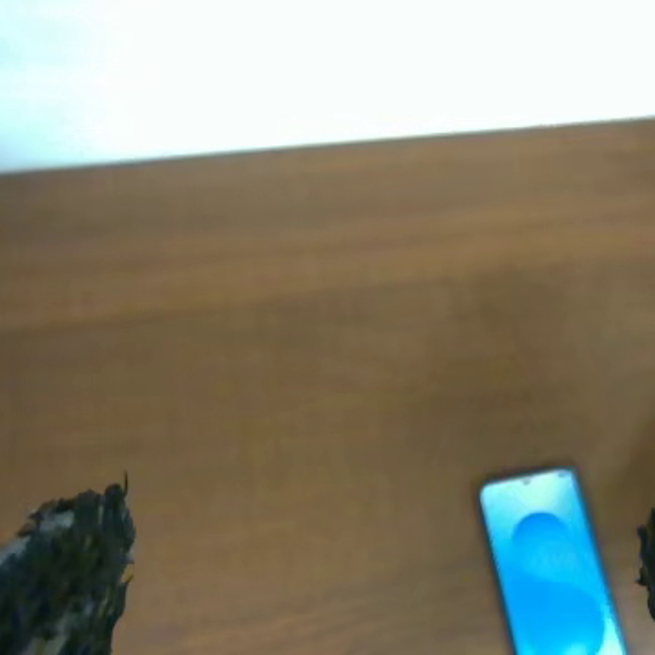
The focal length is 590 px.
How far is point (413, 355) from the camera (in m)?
0.48
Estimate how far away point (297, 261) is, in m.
0.50
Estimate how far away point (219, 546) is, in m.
0.42
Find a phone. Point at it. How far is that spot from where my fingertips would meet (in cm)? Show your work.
Where the fingertips would meet: at (391, 537), depth: about 9.5 cm
Phone: at (552, 581), depth: about 41.8 cm
Forward = object depth - fingertip depth = 41.8 - 9.5 = 32.3 cm
Right of the fingertips: about 11.1 cm
Down from the fingertips: about 14.6 cm
Distance = sqrt(forward^2 + right^2 + down^2) = sqrt(32.3^2 + 11.1^2 + 14.6^2) = 37.1 cm
